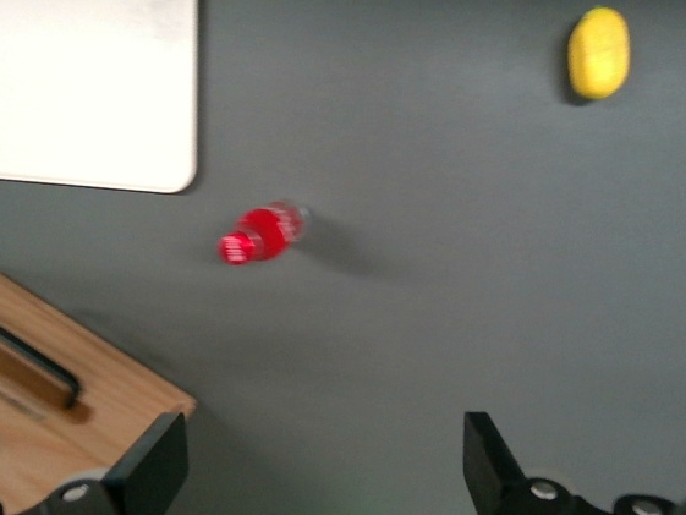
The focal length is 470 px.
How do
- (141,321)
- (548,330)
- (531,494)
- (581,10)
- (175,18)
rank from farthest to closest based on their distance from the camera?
(141,321)
(548,330)
(175,18)
(581,10)
(531,494)

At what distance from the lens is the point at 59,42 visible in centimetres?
53.6

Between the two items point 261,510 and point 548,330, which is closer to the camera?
point 548,330

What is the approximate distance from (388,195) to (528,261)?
18.1 cm

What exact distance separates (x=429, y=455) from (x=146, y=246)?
44.6cm

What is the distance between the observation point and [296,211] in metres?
0.524

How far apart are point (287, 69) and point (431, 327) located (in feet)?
1.123

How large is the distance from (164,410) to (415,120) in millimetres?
448

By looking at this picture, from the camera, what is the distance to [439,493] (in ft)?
2.021

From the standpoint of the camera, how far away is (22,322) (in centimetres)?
54.6

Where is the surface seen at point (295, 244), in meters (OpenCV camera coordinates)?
(-0.057, -0.016, 0.564)

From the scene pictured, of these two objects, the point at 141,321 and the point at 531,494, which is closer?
the point at 531,494

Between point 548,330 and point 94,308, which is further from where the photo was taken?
point 94,308

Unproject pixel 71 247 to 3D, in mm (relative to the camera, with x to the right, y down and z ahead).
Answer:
(-338, -12, 587)

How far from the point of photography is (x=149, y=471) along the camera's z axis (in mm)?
115

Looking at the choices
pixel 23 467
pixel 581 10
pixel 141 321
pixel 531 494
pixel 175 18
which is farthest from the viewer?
pixel 141 321

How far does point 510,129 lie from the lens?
1.698ft

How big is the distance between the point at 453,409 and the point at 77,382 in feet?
1.421

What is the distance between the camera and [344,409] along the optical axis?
60.2cm

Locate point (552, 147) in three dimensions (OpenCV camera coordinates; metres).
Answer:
(0.232, -0.122, 0.517)

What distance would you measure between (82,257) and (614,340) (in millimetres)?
659

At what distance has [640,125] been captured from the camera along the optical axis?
0.504 meters

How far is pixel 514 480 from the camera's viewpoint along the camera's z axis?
101 millimetres
